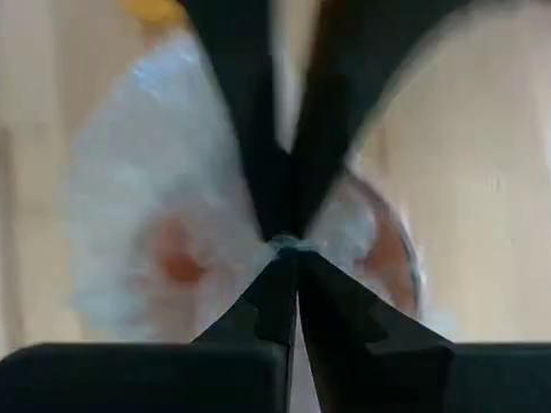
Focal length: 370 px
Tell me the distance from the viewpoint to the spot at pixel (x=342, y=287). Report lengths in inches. approximately 3.1 inches
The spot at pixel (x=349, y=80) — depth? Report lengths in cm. approximately 6.4 centimeters
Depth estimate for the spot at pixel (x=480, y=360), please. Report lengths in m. approximately 0.035 meters
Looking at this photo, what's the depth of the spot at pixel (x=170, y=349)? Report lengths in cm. approximately 3.4 centimeters
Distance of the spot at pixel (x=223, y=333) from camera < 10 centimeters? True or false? true
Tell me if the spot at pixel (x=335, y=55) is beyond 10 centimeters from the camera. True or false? false
